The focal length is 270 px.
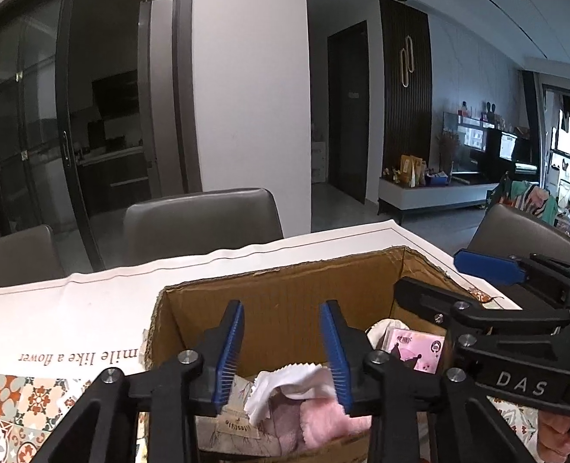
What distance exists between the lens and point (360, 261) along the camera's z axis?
0.23m

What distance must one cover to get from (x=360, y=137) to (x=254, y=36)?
194.3 cm

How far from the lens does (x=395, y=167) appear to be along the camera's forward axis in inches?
95.42

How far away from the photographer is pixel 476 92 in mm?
2387

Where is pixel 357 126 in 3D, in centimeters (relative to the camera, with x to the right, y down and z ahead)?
(81.4, -117.5, 274.5)

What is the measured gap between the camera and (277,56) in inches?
43.95

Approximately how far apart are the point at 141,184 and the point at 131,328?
9.732 ft

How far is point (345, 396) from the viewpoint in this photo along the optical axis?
0.07 m

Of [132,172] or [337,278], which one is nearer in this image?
[337,278]

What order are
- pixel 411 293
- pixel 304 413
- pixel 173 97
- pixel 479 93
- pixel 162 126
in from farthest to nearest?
pixel 479 93 > pixel 162 126 > pixel 173 97 > pixel 304 413 > pixel 411 293

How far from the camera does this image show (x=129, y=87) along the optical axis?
2486 mm

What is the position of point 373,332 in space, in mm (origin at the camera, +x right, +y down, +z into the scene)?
(78, 88, 212)

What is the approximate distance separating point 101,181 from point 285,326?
335.2cm

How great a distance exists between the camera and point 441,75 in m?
2.18

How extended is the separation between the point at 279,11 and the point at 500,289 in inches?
56.94

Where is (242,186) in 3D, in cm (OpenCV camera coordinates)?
(-21.9, -23.4, 134.6)

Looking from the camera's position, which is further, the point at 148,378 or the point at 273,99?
the point at 273,99

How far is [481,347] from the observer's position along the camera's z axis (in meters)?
0.07

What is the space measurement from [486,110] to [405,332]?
3.90 m

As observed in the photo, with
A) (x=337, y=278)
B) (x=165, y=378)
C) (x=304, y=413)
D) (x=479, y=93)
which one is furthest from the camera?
(x=479, y=93)

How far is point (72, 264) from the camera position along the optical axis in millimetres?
1286

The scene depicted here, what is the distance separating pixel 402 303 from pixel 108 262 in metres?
2.30
